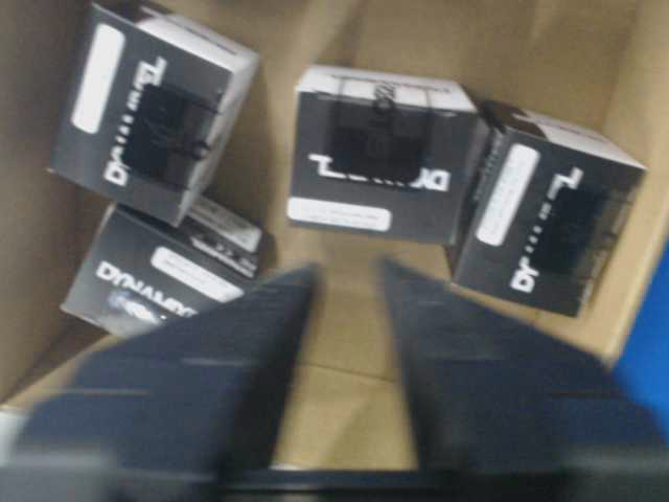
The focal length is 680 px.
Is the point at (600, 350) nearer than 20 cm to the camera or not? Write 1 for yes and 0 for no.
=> 1
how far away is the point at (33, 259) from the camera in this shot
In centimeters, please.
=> About 25.9 cm from the camera.
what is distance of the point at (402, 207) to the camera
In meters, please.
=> About 0.228 m.
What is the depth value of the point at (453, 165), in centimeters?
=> Close to 22.2 cm.
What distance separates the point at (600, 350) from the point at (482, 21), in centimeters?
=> roughly 19.3 cm
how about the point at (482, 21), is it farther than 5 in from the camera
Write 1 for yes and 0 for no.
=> 1
